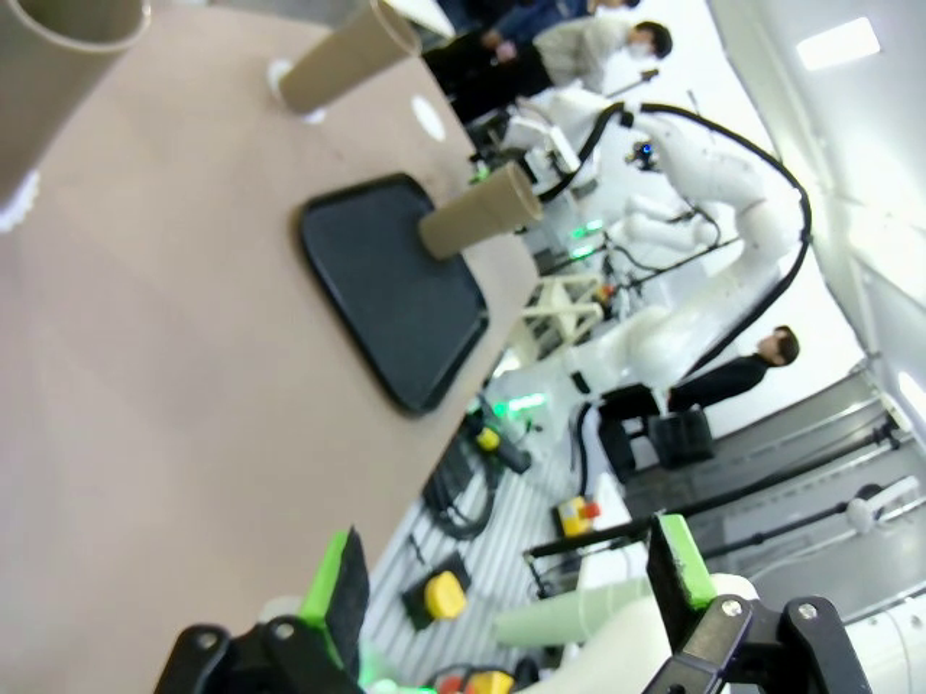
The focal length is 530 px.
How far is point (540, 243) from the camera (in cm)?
291.3
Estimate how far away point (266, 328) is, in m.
0.426
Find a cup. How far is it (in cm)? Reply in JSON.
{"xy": [502, 203], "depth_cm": 67.0}
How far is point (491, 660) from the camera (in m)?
0.748
